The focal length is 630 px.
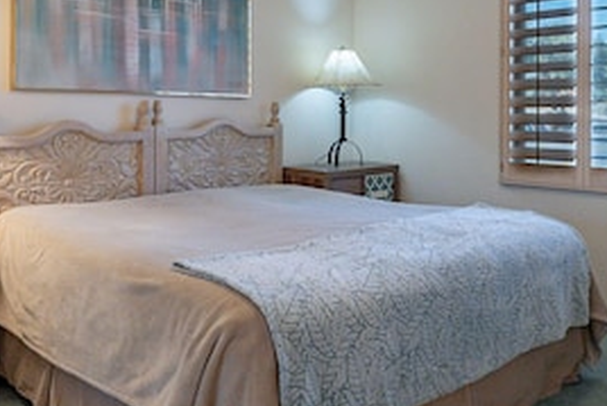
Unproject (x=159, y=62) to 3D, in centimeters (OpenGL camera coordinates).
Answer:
(-84, 82, -354)

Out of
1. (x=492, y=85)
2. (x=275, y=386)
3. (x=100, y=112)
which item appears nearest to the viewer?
(x=275, y=386)

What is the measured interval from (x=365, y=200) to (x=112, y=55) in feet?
5.18

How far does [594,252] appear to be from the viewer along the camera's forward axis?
12.7 feet

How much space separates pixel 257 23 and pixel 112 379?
2754mm

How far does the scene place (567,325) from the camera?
2.71 meters

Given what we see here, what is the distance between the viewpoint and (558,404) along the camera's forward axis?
2823mm

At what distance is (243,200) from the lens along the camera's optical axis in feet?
10.9

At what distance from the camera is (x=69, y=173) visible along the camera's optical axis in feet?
10.3

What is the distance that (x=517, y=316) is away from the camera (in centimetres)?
244

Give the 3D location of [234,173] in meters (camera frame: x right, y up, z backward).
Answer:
(-0.44, 0.20, -3.95)

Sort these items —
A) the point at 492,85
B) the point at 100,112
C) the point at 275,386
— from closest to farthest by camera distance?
1. the point at 275,386
2. the point at 100,112
3. the point at 492,85

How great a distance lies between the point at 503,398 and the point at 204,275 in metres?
1.34

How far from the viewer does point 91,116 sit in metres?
3.31

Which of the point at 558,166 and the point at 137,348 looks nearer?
the point at 137,348

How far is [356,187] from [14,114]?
2177 mm

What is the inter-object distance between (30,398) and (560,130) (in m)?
3.10

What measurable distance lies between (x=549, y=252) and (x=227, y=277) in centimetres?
146

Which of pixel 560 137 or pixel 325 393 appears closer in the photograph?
pixel 325 393

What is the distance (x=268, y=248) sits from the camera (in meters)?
2.26

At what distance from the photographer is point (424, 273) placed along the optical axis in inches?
83.1

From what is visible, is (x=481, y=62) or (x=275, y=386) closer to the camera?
(x=275, y=386)

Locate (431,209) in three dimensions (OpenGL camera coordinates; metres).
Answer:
(0.58, -0.01, -3.07)
